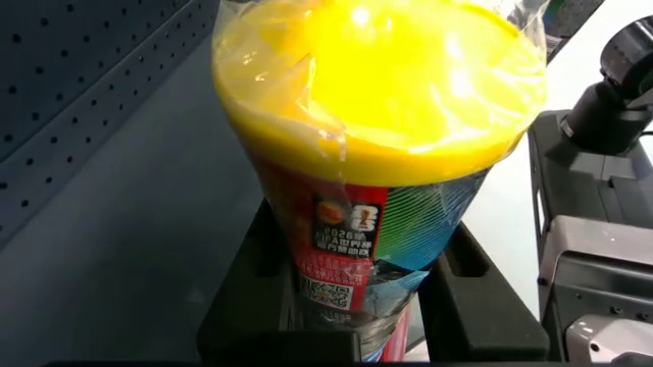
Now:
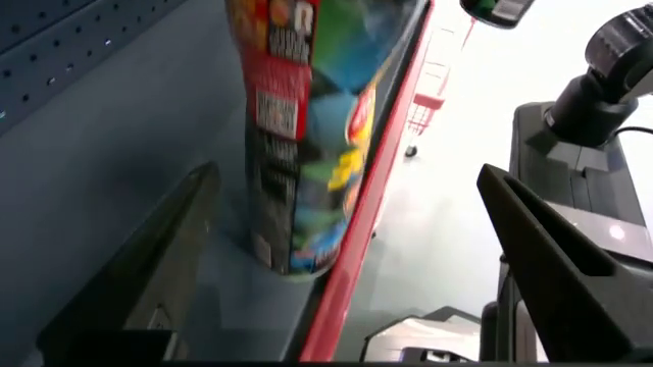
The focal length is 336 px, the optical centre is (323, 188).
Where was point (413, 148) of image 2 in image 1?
hidden
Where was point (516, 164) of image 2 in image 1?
[539, 177]
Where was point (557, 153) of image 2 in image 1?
[580, 164]
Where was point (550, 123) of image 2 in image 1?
[569, 134]
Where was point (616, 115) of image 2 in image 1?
[637, 123]
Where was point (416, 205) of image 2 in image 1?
hidden
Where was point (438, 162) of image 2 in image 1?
hidden
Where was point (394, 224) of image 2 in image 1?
hidden
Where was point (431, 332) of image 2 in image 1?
hidden
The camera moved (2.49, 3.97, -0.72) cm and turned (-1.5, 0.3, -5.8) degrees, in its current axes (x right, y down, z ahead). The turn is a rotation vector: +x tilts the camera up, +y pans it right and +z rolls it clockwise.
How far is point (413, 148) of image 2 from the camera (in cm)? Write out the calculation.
Match in image 1: hidden, so can't triangulate
Depth by eye ≈ 159.8 cm
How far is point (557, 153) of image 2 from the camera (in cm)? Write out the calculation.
Match in image 1: (580, 164)
Lens distortion: small
With the camera's turn undone = (580, 164) rotated by (1.5, -0.3, 5.8) degrees = (579, 181)
Parallax in y = 181 − 153 = 28 px
Pixels from centre = 181 − 188 = -7 px
Depth = (focal length × move down − pixels from centre × move ahead) ÷ parallax = (336 × 3.97 − (-7) × (-0.72)) ÷ 28 = (1333.92 − 5.04) ÷ 28 = 1328.88 ÷ 28 = 47.5 cm
